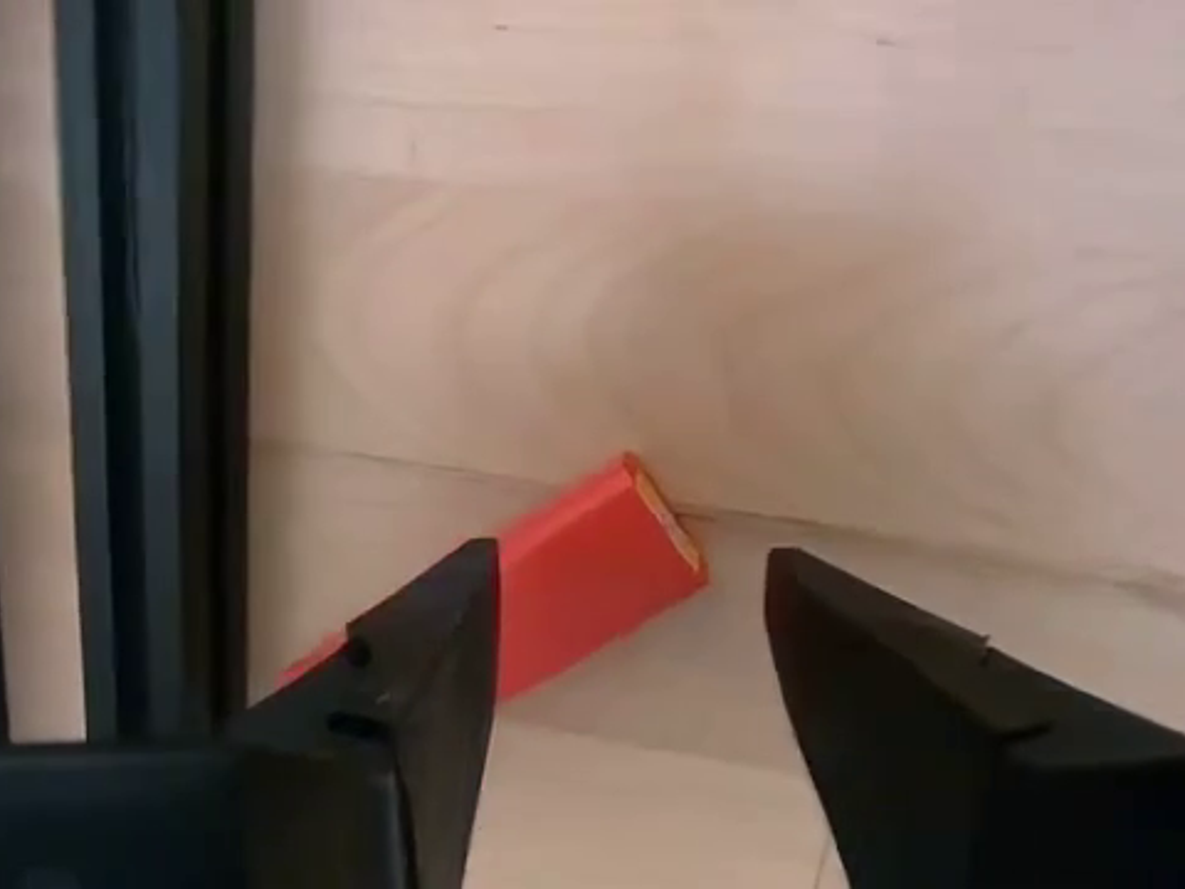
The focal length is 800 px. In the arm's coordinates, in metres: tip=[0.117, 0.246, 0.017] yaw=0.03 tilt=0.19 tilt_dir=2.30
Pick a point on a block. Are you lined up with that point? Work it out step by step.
Block: at (524, 588)
Spot straight below the gripper: (645, 551)
Error right in the picture ≈ -0.019 m
Error up in the picture ≈ -0.006 m
Picture right, in the arm's axes = (cos(yaw), sin(yaw)) = (cos(0.03), sin(0.03)) = (1.000, 0.030)
Picture up, in the arm's axes = (-sin(yaw), cos(yaw)) = (-0.030, 1.000)
Move = error right * picture right + error up * picture up = -0.019 * (1.000, 0.030) + (-0.006) * (-0.030, 1.000) = (-0.019, -0.007) m
Target = tip + move = (0.117, 0.246) + (-0.019, -0.007) = (0.098, 0.239) m
Distance to move = sqrt((-0.019)^2 + (-0.007)^2) = 0.02025 m
Lined up (within 0.02 m)? 0.02025 >= 0.02, so no
